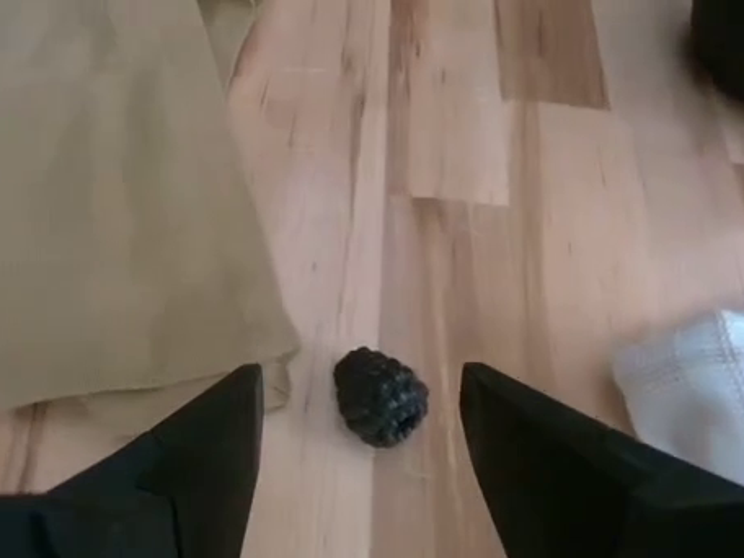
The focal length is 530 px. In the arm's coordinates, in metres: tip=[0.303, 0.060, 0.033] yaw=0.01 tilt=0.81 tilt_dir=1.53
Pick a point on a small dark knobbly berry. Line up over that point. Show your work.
Small dark knobbly berry: at (380, 397)
Where the gripper would land: (353, 417)
Offset right in the image ~ 0.006 m
Offset up in the image ~ 0.004 m
Image right, in the arm's axes = (cos(yaw), sin(yaw)) = (cos(0.01), sin(0.01)) = (1.000, 0.010)
Image up, in the arm's axes = (-sin(yaw), cos(yaw)) = (-0.010, 1.000)
Move = offset right * image right + offset up * image up = 0.006 * (1.000, 0.010) + 0.004 * (-0.010, 1.000) = (0.006, 0.004) m
Target = tip + move = (0.303, 0.060) + (0.006, 0.004) = (0.309, 0.064) m
Distance to move = sqrt(0.006**2 + 0.004**2) = 0.007 m
Lined up to begin with (within 0.02 m)? 0.007 < 0.02, so yes
